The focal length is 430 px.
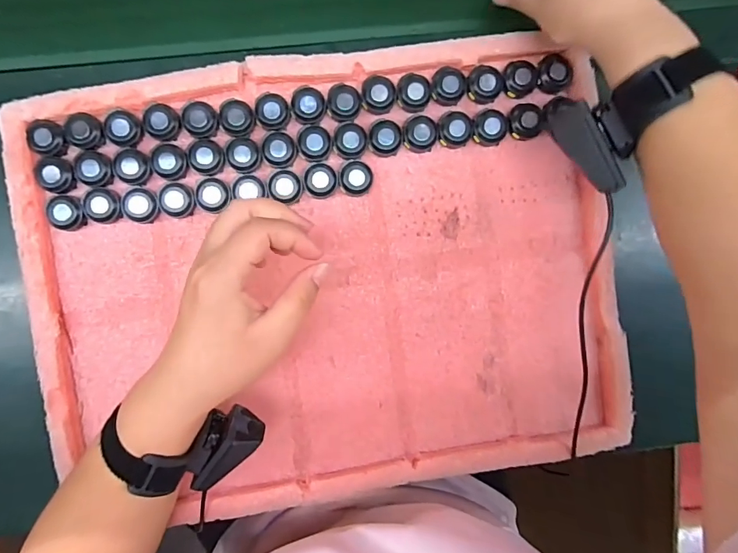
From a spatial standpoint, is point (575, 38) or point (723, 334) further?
point (575, 38)

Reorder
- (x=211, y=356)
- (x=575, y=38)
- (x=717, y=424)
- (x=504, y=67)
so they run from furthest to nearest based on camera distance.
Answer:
1. (x=504, y=67)
2. (x=575, y=38)
3. (x=717, y=424)
4. (x=211, y=356)

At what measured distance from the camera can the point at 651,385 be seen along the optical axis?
45.0 cm

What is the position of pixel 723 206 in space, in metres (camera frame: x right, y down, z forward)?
(0.215, -0.043, 0.275)

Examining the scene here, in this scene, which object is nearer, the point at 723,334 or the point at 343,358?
the point at 723,334

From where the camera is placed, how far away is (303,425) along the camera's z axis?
14.84 inches

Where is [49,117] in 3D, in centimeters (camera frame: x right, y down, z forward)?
(-26.5, -13.2, 33.6)

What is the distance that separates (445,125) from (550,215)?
0.126 metres

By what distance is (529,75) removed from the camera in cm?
37.5

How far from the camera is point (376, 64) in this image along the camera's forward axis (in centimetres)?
36.1

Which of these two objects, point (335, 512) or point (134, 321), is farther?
point (335, 512)

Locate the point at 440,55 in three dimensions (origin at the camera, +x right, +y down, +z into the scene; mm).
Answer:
(59, -189, 369)

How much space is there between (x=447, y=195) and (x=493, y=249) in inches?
2.52

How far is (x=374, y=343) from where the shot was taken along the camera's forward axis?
0.382 m

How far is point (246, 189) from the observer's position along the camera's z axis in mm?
351

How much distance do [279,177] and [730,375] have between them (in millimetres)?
332

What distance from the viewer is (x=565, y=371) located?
0.401 metres

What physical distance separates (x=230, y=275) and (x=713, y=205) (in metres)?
0.296

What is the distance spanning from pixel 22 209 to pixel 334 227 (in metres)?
0.257

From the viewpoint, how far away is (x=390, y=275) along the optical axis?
0.382m

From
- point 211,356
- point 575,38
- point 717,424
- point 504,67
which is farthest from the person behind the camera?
point 504,67

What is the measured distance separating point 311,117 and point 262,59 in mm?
60

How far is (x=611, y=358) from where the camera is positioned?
399 millimetres
